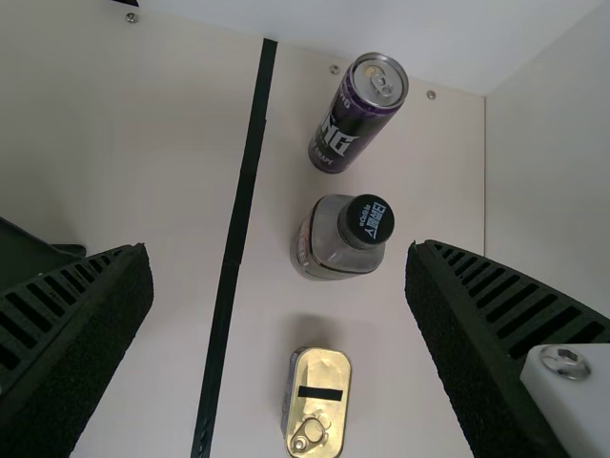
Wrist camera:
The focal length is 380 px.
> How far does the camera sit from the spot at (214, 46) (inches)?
18.2
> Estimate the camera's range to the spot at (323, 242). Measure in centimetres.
30.4
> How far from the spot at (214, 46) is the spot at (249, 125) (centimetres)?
11.4
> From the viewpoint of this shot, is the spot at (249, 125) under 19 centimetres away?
No.
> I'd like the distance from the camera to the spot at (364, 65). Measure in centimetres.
32.2
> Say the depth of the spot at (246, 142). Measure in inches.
17.4
